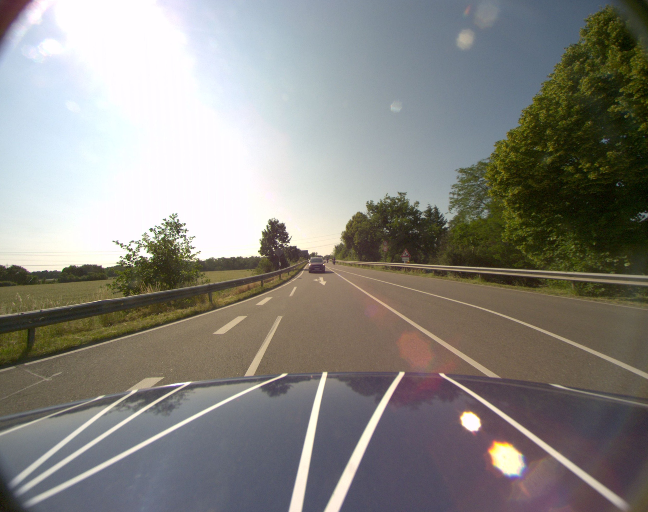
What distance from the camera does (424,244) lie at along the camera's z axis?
28.6 m

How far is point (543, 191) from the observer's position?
10.5m

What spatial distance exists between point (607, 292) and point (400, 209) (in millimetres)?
20220

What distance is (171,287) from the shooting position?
1054 cm

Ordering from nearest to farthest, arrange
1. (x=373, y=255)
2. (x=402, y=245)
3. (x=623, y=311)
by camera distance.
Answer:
(x=623, y=311), (x=402, y=245), (x=373, y=255)

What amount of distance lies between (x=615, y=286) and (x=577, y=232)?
3650 mm

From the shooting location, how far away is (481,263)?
80.8 ft

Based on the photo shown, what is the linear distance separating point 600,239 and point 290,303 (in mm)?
12018

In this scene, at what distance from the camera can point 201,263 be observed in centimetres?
1374

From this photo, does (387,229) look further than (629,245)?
Yes

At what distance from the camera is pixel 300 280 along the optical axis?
53.3ft

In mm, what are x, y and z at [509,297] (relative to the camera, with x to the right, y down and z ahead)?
(6670, 1396, 8260)

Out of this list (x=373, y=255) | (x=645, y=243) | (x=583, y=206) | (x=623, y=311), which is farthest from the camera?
(x=373, y=255)

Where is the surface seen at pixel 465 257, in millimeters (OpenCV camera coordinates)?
(16807, -181, 27287)

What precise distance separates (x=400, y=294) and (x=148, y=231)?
1129cm

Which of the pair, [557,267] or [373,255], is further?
[373,255]

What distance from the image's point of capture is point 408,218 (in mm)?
28283

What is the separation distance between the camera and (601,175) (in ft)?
24.0

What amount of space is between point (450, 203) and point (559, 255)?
1294 inches

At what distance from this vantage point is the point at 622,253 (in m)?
8.33

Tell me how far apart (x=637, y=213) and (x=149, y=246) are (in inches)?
748

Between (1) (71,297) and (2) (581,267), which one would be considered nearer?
(2) (581,267)

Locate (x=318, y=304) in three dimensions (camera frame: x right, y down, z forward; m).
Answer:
(-0.25, 1.60, 8.00)
